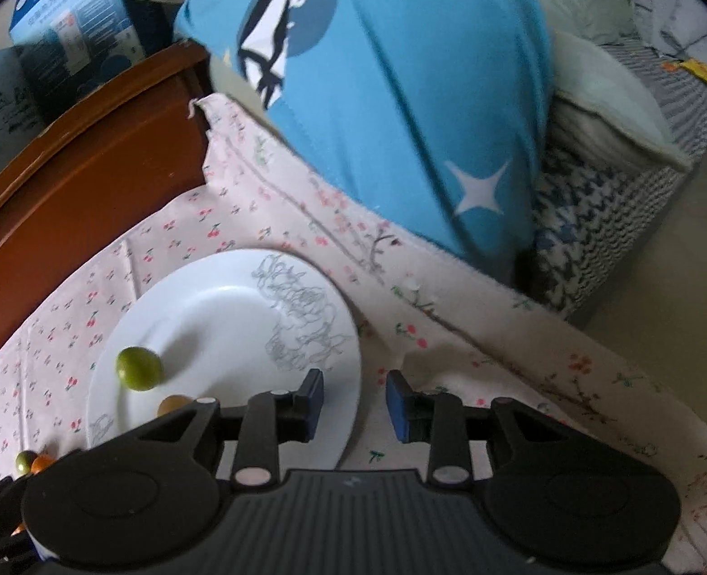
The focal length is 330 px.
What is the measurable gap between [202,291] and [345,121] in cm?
17.4

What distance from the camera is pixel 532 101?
0.086 metres

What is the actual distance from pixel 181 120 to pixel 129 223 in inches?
5.18

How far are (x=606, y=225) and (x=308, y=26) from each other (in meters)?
0.277

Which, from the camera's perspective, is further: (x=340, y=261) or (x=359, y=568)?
(x=340, y=261)

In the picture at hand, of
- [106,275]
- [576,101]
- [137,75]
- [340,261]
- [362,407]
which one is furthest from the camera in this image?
[106,275]

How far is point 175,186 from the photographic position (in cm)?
32.9

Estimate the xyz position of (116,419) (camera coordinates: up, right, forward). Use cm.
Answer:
(-9.0, -16.4, 17.7)

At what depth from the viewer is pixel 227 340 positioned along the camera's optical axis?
207 mm

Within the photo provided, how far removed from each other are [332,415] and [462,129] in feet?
0.456

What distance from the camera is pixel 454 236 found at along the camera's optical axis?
0.372 feet

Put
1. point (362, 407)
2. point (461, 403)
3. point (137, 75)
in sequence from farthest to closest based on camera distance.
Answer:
point (137, 75) → point (362, 407) → point (461, 403)

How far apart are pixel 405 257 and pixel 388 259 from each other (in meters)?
0.011

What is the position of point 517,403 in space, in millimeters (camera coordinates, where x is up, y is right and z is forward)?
(-32, 46, 81)

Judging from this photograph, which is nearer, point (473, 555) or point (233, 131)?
point (473, 555)

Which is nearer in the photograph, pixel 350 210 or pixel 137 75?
pixel 350 210

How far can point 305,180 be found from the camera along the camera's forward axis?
0.164 meters

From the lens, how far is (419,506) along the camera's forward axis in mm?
47

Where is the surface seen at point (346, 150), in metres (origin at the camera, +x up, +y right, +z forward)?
(0.051, -0.003, 0.118)

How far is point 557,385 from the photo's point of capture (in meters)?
0.118

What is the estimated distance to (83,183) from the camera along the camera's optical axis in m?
0.255

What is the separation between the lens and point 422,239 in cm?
12.1

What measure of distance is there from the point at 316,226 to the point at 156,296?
14.8 cm
